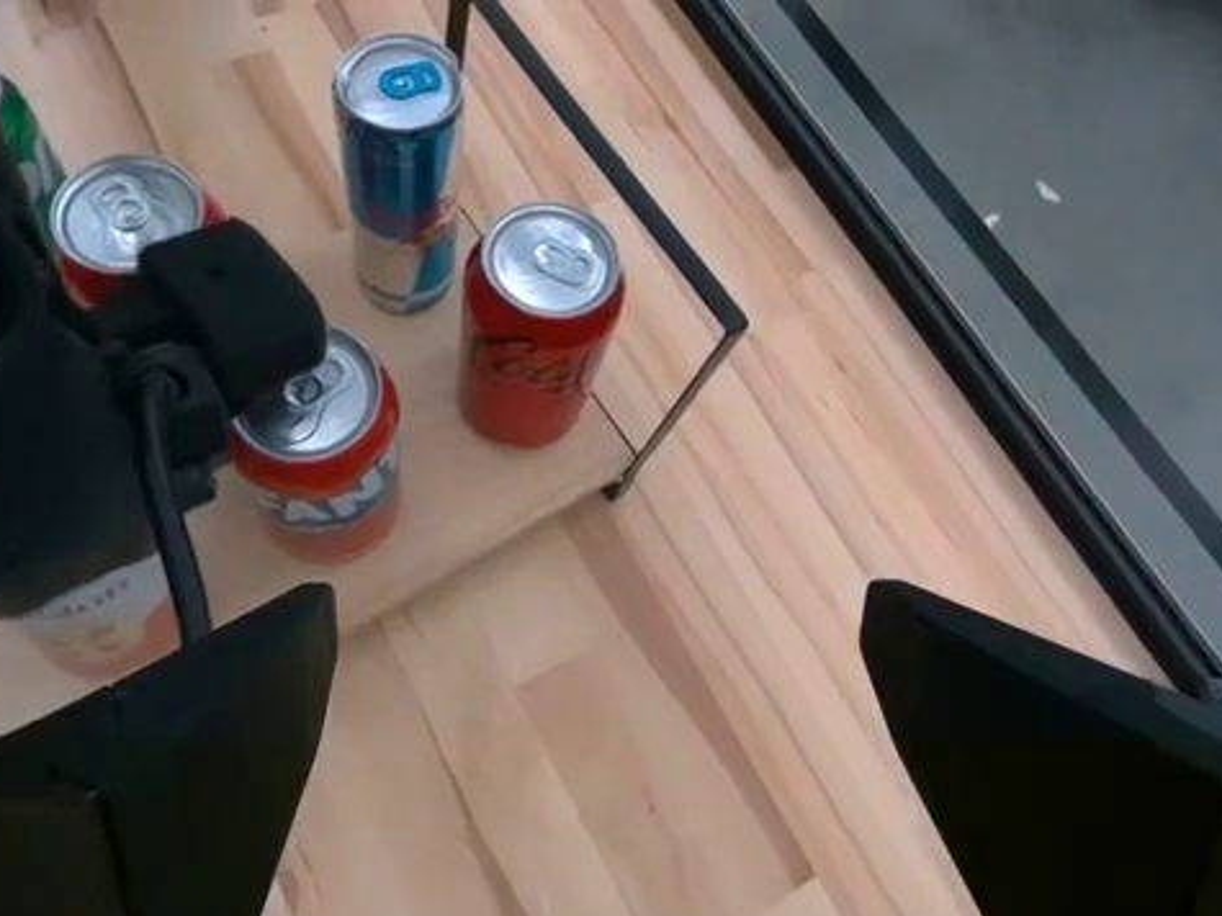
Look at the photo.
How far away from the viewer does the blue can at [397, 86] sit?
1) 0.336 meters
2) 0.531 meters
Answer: 1
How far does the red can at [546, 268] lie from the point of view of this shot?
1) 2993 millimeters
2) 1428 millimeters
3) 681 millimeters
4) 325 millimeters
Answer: 4
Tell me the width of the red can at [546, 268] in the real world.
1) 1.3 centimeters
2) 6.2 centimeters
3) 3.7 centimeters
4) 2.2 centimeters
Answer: 2
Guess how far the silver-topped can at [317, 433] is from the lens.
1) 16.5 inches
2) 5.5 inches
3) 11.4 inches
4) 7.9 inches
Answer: 3
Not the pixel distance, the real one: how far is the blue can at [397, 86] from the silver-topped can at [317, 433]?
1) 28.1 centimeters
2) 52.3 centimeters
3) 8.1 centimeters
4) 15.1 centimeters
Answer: 4
